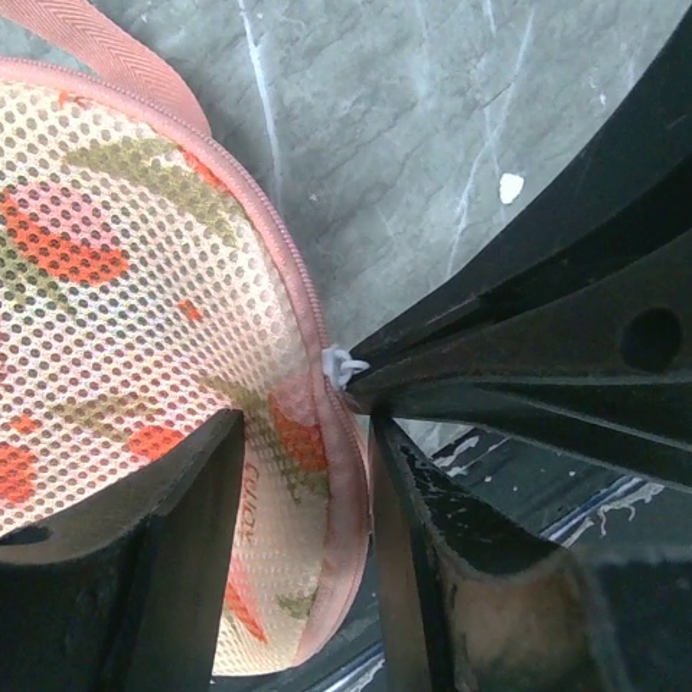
**Question:** If you reflected this image in a mirror held along its bottom edge, would the reflection show the pink strap located at column 110, row 56 to the right or left of the white clip located at column 339, row 364?
**Answer:** Left.

**Question:** With 12 o'clock as straight ahead, which is closer to the direction of the pink strap located at column 110, row 56 for a viewer in front of the camera looking back at it: 3 o'clock or 9 o'clock?
**Answer:** 3 o'clock.

**Question:** Does hugging the left side of the frame give more or less clearance from the bag located at column 16, row 287 than hugging the right side?
**Answer:** Less.

**Question:** Sorting the pink strap located at column 110, row 56 and the white clip located at column 339, row 364 by pixel row counted from the top, largest first, which ends up first in the list: the white clip located at column 339, row 364 or the pink strap located at column 110, row 56?
**Answer:** The white clip.

